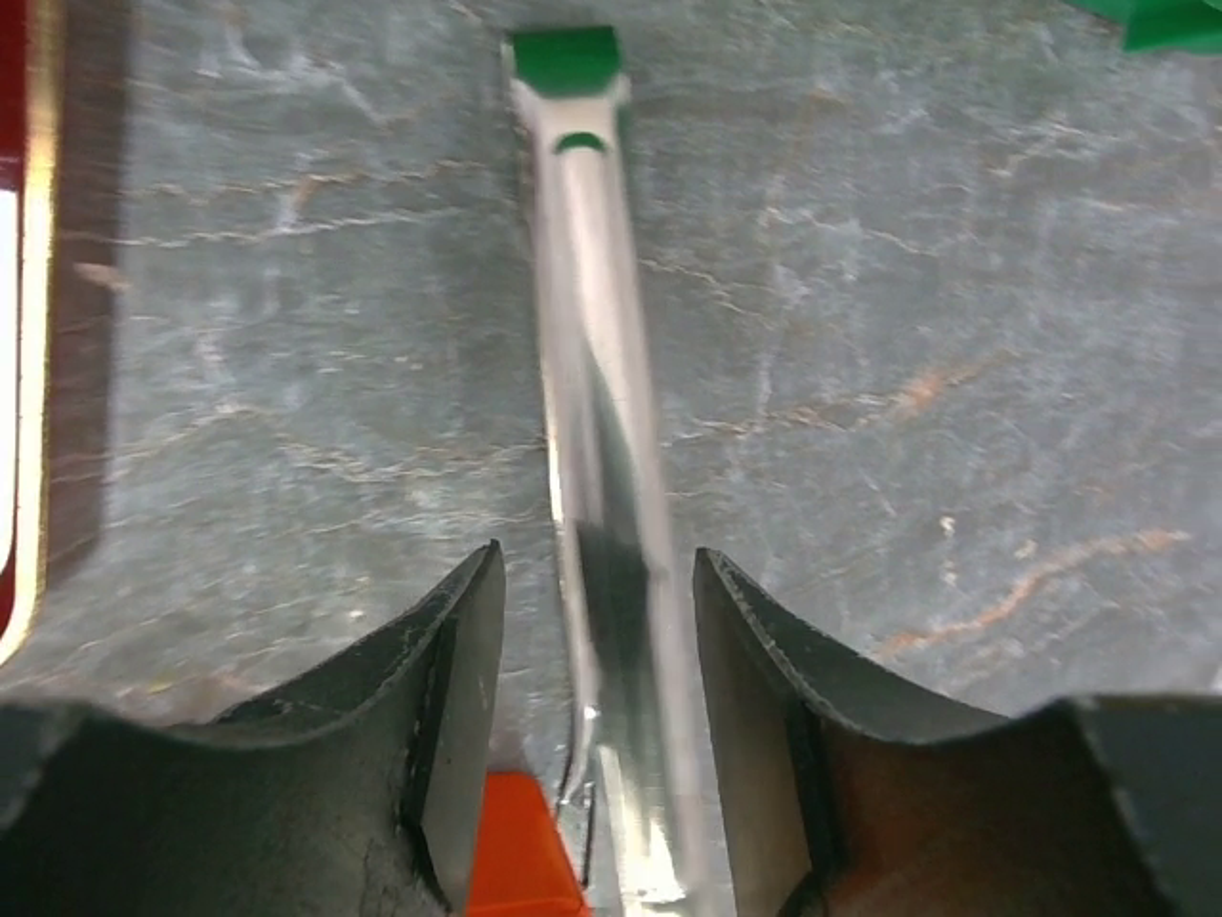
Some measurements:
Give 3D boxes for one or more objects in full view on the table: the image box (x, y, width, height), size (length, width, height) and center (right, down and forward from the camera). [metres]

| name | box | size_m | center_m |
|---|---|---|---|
| green object | [510, 27, 111, 70] | [0.023, 0.014, 0.016] | [-0.011, -0.089, 0.168] |

